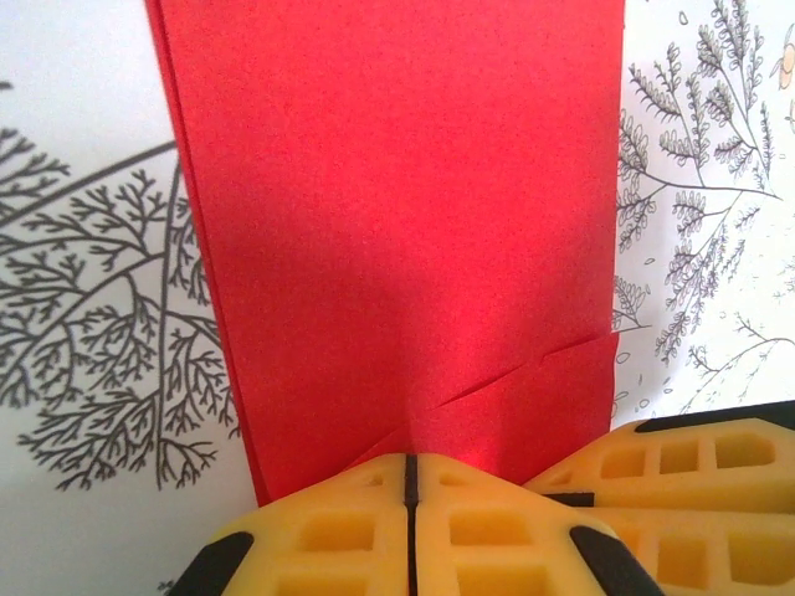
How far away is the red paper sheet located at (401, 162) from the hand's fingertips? 5.9 cm
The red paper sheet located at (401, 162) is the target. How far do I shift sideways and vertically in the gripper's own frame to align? 0.2 cm to the left, 5.7 cm up
